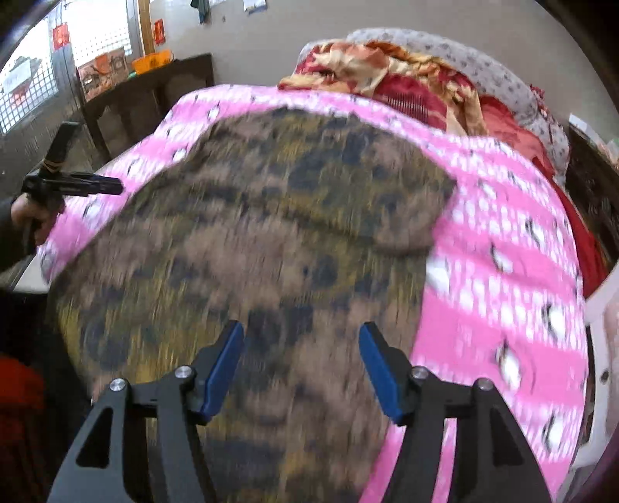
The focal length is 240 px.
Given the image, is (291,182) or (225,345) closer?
(225,345)

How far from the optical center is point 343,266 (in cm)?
23.1

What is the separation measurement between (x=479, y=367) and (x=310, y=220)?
24.1cm

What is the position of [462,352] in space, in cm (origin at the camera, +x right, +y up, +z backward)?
(14.9, -8.1, -16.9)

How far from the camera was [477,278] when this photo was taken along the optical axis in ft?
0.720

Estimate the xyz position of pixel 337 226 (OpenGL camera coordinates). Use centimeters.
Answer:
(4.1, 4.2, -26.2)

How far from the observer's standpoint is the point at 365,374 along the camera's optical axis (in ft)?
0.532

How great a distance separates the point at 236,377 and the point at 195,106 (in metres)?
0.627

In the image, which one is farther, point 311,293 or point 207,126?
point 207,126

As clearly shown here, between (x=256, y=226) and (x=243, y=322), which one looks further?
(x=256, y=226)

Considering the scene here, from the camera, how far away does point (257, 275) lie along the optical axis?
22.6cm

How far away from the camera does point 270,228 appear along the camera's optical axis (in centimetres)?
26.5

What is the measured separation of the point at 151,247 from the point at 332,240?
22.0 centimetres

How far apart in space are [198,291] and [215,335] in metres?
0.051

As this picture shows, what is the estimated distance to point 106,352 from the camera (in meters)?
0.157

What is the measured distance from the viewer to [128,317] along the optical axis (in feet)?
0.620

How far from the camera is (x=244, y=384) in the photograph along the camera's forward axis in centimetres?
16.2

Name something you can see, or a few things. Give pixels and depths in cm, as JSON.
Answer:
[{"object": "dark cabinet", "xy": [147, 101], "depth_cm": 117.6}]
